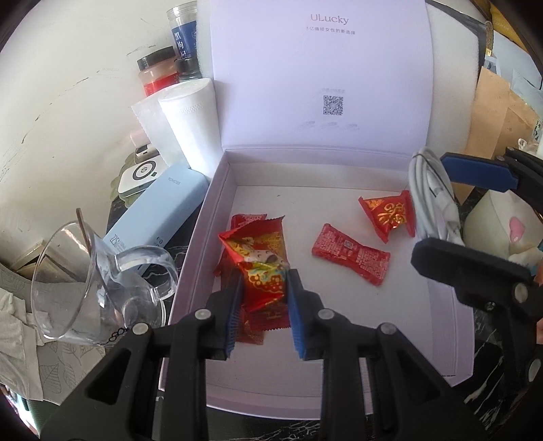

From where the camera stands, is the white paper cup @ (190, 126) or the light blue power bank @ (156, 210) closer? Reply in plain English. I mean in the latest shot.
Of the white paper cup @ (190, 126) and the light blue power bank @ (156, 210), nearest the camera position is the white paper cup.

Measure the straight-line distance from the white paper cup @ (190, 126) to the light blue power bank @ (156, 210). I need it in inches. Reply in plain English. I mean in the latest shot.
As the crow flies, the white paper cup @ (190, 126) to the light blue power bank @ (156, 210) is 3.9 inches.

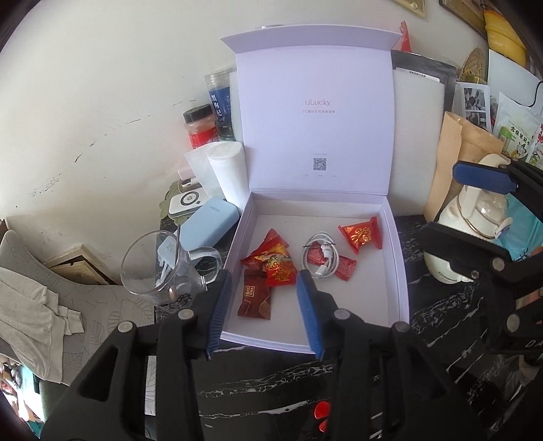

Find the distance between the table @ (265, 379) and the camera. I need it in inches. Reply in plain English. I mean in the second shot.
As far as I can tell, the table @ (265, 379) is 7.6 inches from the camera.

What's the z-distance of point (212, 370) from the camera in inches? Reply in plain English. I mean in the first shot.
Looking through the camera, point (212, 370) is about 5.3 inches away.

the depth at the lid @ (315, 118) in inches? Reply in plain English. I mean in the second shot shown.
The photo places the lid @ (315, 118) at a depth of 10.1 inches.

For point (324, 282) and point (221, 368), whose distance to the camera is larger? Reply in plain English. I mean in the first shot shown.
Of point (324, 282) and point (221, 368), the one sitting further away is point (324, 282).

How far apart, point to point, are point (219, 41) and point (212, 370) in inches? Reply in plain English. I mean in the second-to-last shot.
The straight-line distance between point (219, 41) and point (212, 370) is 11.4 inches.

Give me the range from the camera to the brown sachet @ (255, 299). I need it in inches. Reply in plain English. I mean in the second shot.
The distance between the camera and the brown sachet @ (255, 299) comes out to 10.1 inches.

